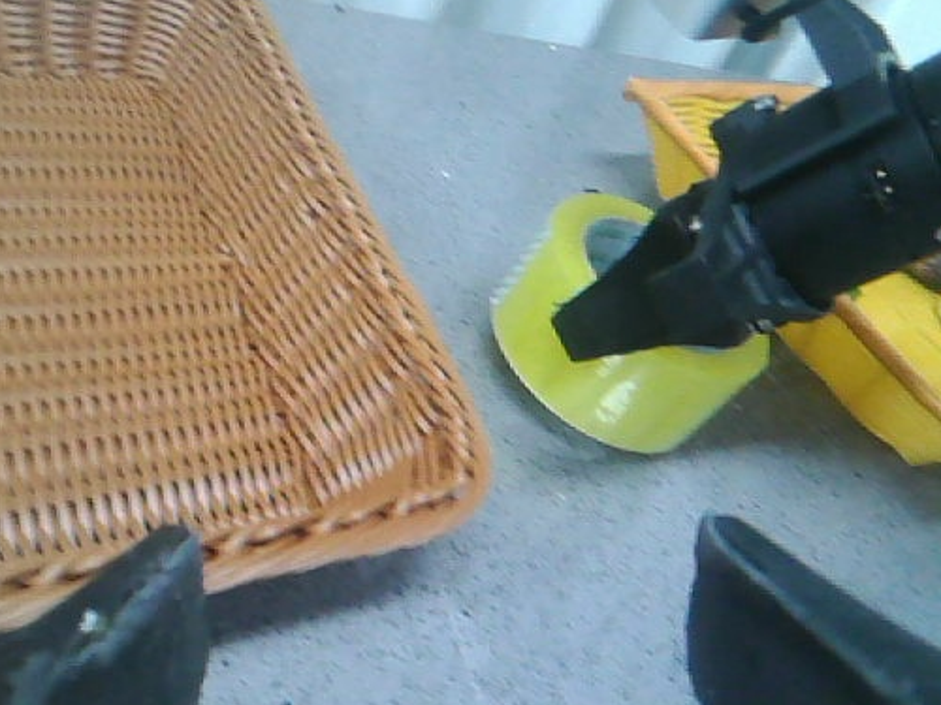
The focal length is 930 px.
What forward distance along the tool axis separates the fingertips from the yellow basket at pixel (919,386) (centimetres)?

27.5 cm

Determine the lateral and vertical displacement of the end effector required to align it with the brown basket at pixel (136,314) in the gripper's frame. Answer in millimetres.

110 mm left, 30 mm down

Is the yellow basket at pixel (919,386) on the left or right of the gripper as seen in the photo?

right

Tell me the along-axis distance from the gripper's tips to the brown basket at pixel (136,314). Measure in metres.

0.230 m

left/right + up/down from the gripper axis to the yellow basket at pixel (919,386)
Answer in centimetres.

20.9 cm right, 7.8 cm down

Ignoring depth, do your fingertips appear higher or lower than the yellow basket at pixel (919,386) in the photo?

lower

